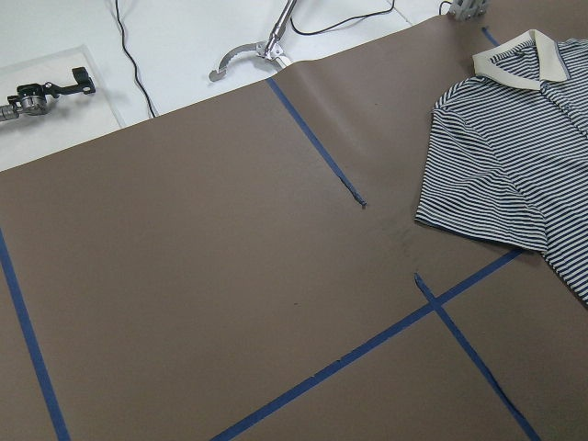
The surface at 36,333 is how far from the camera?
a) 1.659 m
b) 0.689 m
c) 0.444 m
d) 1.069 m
c) 0.444 m
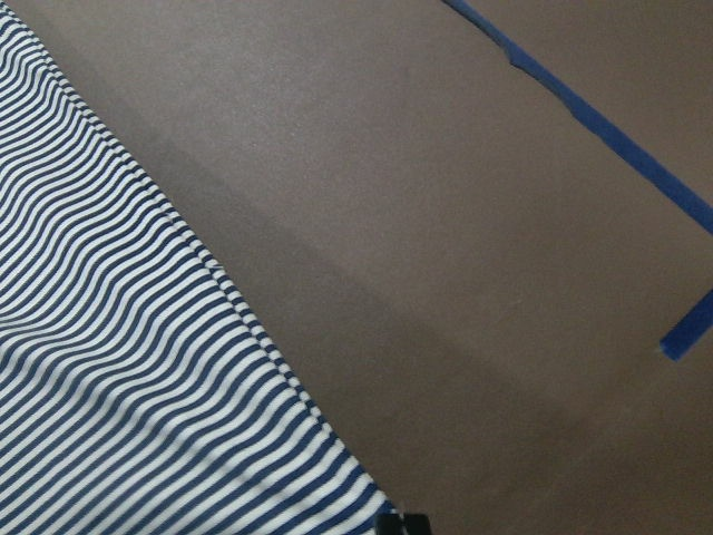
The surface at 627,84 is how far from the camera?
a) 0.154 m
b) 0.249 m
b) 0.249 m
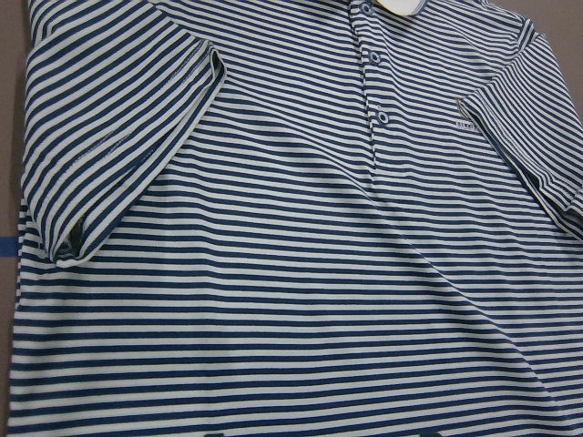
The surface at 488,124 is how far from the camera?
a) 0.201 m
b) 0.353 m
b) 0.353 m
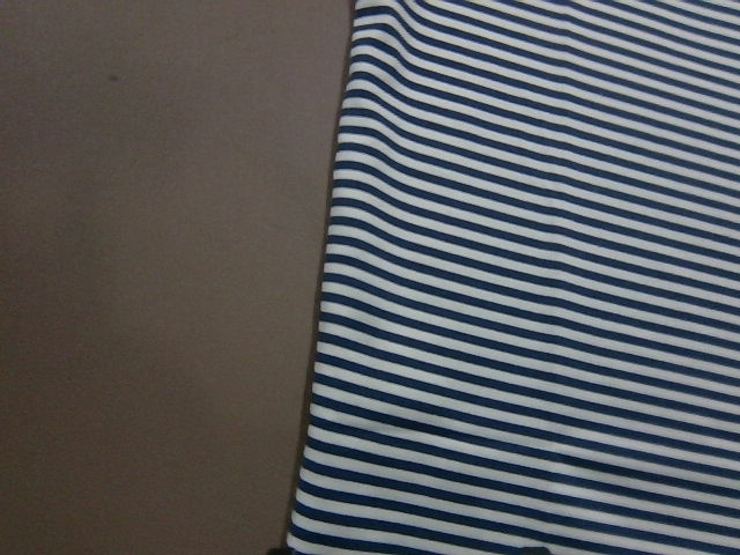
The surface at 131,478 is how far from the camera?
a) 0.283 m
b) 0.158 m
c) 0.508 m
b) 0.158 m
